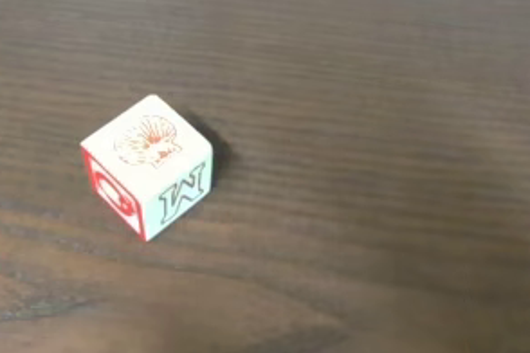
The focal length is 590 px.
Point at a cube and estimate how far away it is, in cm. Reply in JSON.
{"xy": [146, 152], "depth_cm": 18.2}
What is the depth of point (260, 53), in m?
0.243
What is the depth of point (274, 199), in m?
0.211
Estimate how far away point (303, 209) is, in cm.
21.0
